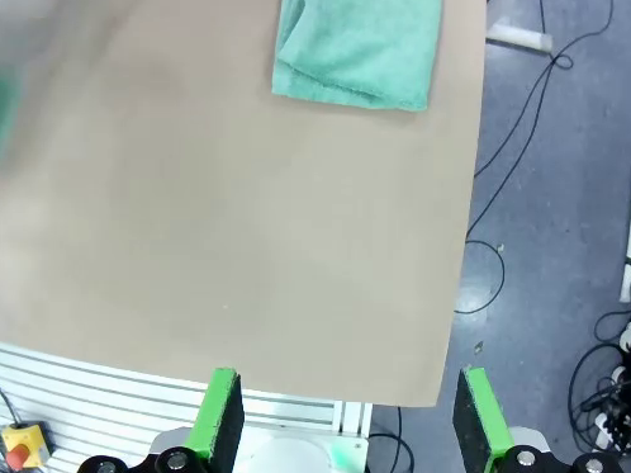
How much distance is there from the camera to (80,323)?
55.2 centimetres

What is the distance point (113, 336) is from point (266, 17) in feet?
1.448

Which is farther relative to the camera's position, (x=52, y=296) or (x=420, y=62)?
(x=52, y=296)

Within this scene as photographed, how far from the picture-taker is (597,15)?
1.300 metres

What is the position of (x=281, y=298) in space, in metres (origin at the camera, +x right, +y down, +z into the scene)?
(-0.040, 0.072, 0.534)

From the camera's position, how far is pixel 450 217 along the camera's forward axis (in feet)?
1.690

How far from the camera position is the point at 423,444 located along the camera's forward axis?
1.469 metres

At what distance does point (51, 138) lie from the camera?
53.2 cm

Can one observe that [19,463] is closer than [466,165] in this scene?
No

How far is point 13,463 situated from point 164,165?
60.9 centimetres

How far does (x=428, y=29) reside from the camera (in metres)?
0.469

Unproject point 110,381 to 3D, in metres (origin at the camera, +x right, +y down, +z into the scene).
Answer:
(-0.352, 0.240, 0.705)

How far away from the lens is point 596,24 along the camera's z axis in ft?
4.277

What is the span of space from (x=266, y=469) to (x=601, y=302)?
132.5 centimetres

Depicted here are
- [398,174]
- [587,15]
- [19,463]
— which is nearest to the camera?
[398,174]

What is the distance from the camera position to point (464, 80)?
50.0cm

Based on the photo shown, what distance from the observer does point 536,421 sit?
4.699 ft

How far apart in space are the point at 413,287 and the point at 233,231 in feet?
0.718

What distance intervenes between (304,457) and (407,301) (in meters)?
0.314

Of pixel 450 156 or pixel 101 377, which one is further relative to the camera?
pixel 101 377

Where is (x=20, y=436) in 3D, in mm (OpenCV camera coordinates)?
(-549, 354, 666)

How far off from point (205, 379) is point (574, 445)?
5.102ft

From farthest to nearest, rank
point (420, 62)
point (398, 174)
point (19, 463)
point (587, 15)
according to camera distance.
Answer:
point (587, 15) > point (19, 463) > point (398, 174) > point (420, 62)
